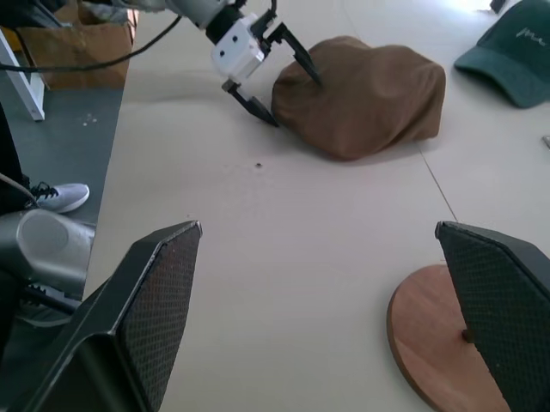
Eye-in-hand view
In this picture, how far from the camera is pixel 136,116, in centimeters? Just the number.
42.9
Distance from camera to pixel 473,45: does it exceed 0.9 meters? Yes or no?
No.
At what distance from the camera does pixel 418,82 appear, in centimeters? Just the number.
42.0
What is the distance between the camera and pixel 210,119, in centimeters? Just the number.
44.3
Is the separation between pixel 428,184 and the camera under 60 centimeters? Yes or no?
Yes.
